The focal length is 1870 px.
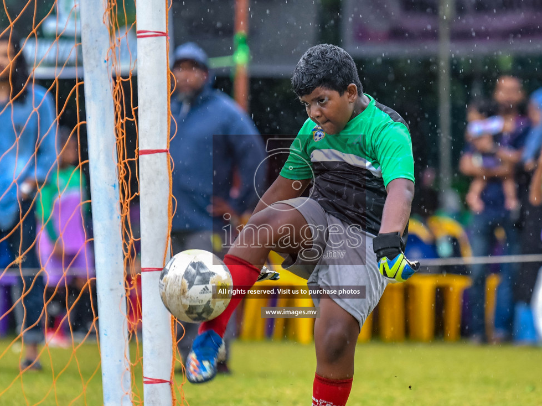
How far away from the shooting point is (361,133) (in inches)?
287

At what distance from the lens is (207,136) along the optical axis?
14255mm

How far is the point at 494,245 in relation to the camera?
75.5 ft

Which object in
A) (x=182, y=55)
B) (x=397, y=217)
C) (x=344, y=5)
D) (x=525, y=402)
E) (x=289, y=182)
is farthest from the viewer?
(x=344, y=5)

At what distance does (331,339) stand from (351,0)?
15.3 m

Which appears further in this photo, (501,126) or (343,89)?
(501,126)

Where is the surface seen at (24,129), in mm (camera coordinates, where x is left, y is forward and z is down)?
(1822, 13862, -547)

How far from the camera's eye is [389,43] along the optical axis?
72.9 ft

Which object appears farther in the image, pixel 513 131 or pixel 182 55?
pixel 513 131

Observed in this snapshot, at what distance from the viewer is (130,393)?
350 inches

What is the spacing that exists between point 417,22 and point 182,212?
29.2 ft

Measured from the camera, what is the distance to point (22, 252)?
16.1 metres

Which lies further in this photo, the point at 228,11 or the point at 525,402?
the point at 228,11

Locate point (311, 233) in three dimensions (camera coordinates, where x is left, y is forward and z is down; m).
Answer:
(-0.16, 7.17, 0.12)

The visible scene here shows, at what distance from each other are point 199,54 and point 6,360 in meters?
4.06

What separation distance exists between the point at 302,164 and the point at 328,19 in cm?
2030

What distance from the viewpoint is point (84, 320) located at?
23.0m

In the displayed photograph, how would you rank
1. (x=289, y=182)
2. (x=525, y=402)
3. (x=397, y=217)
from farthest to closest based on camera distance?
(x=525, y=402) → (x=289, y=182) → (x=397, y=217)

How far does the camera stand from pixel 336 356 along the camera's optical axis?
7085 millimetres

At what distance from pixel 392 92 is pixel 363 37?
21.9 feet

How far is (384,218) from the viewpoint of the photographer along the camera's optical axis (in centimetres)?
659

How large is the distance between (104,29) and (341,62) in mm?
1946

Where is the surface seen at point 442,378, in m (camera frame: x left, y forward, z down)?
(-1.39, 15.13, 1.42)
